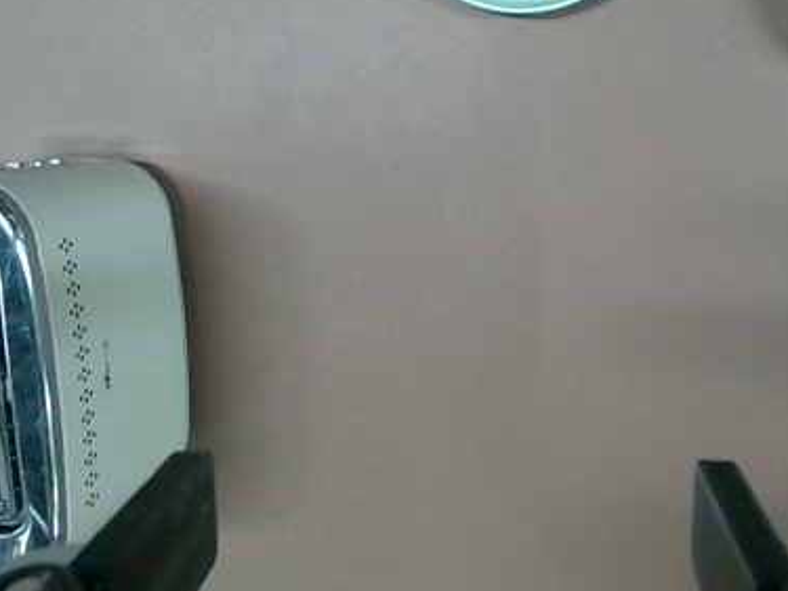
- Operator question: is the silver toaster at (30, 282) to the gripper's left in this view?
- Yes
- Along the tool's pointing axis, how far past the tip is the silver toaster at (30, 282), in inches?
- 11.5 in
